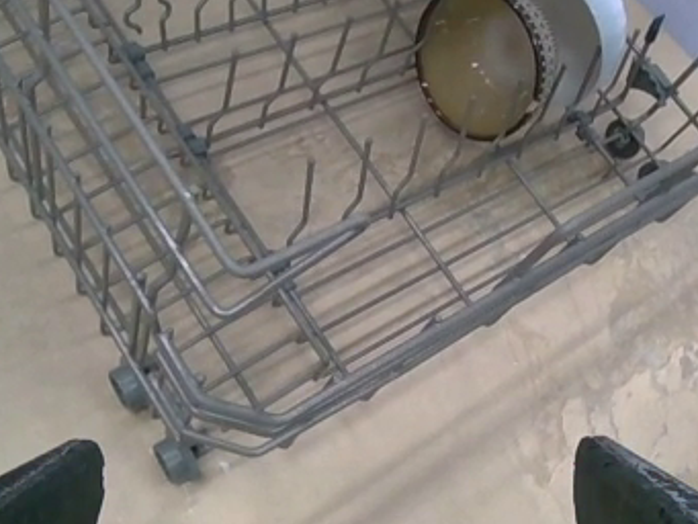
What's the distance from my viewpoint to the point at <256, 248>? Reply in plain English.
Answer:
Measured from the camera, the point at <256, 248> is 54.3 centimeters away.
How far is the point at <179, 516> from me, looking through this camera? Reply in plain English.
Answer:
The camera sees the point at <179, 516> at a depth of 46.3 centimeters.
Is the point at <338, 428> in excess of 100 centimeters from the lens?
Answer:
No.
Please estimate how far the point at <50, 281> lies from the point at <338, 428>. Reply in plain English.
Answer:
The 3D distance between the point at <50, 281> and the point at <338, 428> comes to 20.7 centimeters.
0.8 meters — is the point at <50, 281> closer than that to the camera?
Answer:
Yes.
